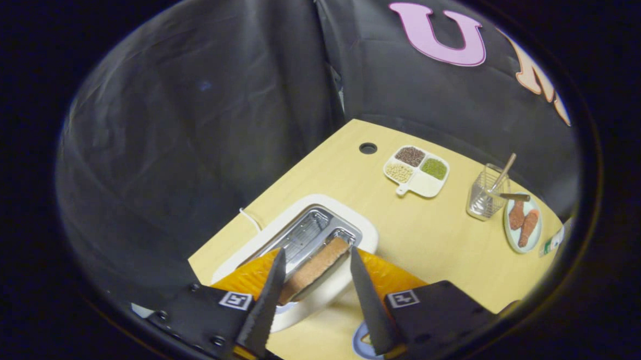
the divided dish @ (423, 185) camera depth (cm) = 39
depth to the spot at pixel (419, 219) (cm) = 35
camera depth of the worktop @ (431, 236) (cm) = 31
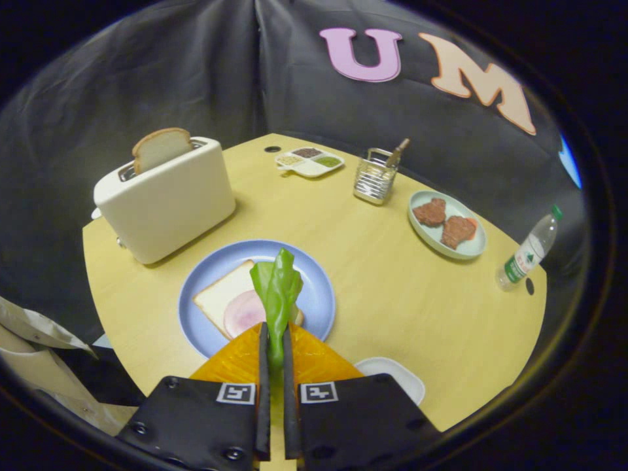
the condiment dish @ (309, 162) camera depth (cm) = 55
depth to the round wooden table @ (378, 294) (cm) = 31
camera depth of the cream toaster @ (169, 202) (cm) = 26
